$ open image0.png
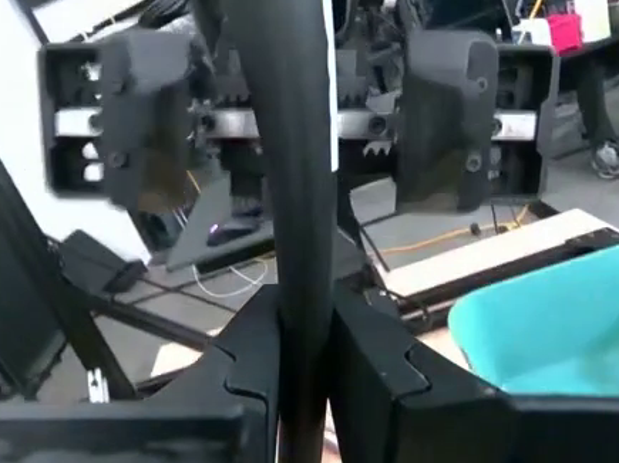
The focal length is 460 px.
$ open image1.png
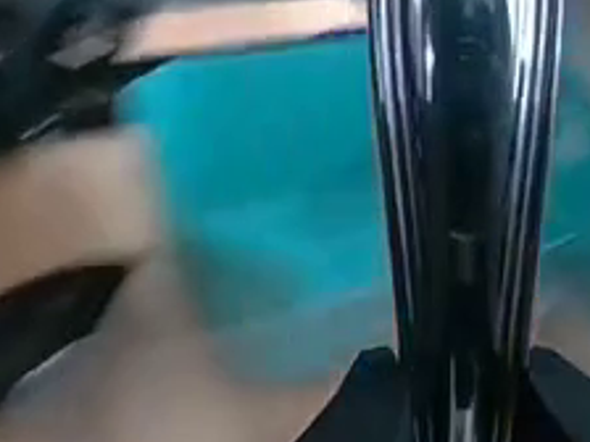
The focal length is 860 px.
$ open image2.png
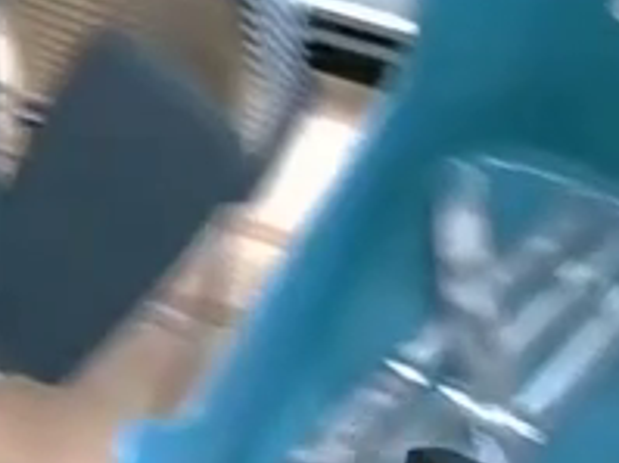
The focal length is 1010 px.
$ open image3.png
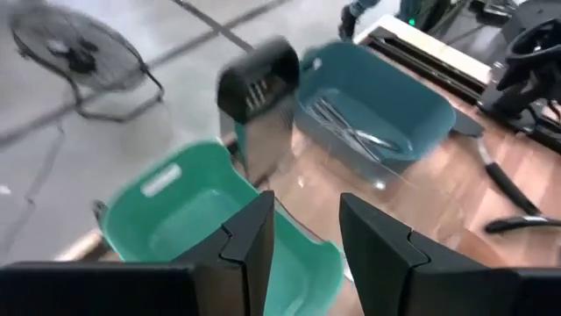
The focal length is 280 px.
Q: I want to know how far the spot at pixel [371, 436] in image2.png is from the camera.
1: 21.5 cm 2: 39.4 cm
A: 2
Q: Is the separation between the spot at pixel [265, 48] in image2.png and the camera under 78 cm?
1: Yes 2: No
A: 1
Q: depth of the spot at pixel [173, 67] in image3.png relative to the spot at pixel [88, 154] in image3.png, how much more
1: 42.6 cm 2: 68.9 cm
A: 1
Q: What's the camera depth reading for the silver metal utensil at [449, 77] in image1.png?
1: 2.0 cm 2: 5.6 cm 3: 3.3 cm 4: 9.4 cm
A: 4
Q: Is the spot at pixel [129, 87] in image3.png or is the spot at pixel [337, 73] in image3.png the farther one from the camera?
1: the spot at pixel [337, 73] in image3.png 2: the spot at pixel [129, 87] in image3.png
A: 2
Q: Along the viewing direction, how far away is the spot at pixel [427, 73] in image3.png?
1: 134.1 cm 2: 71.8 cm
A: 2
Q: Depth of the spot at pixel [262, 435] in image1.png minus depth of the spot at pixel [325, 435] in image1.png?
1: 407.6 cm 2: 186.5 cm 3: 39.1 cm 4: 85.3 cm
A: 3
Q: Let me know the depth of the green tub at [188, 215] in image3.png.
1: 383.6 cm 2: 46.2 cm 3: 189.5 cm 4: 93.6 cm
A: 2
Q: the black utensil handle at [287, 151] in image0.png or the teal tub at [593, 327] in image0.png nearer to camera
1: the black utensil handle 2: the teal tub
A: 1
